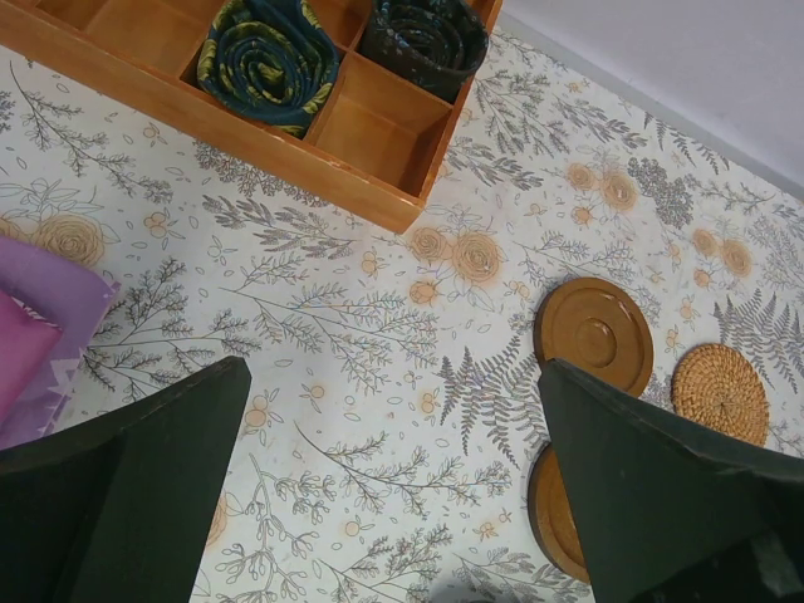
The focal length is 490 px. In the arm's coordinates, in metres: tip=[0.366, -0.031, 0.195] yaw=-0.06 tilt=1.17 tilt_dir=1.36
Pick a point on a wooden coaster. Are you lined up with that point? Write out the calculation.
Wooden coaster: pixel (591, 325)
Spot straight below the gripper: (303, 409)
Gap right in the image ~ 0.226 m
Gap up in the image ~ 0.071 m
Image right, in the arm's axes = (cos(yaw), sin(yaw)) = (cos(-0.06), sin(-0.06)) = (0.998, -0.060)
Image up, in the arm's axes = (-sin(yaw), cos(yaw)) = (0.060, 0.998)
Move = gap right * image right + gap up * image up = 0.226 * (0.998, -0.060) + 0.071 * (0.060, 0.998) = (0.230, 0.057) m
Goal = tip + move = (0.366, -0.031) + (0.230, 0.057) = (0.596, 0.026) m
Distance to move = sqrt(0.230**2 + 0.057**2) = 0.237 m
Lined up (within 0.02 m)? 0.237 >= 0.02, so no
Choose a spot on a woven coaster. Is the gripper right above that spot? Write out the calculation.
Woven coaster: pixel (719, 392)
Spot straight below the gripper: (303, 409)
Gap right in the image ~ 0.357 m
Gap up in the image ~ 0.020 m
Image right, in the arm's axes = (cos(yaw), sin(yaw)) = (cos(-0.06), sin(-0.06)) = (0.998, -0.060)
Image up, in the arm's axes = (-sin(yaw), cos(yaw)) = (0.060, 0.998)
Move = gap right * image right + gap up * image up = 0.357 * (0.998, -0.060) + 0.020 * (0.060, 0.998) = (0.357, -0.001) m
Goal = tip + move = (0.366, -0.031) + (0.357, -0.001) = (0.723, -0.032) m
Distance to move = sqrt(0.357**2 + (-0.001)**2) = 0.357 m
Lined up (within 0.02 m)? 0.357 >= 0.02, so no
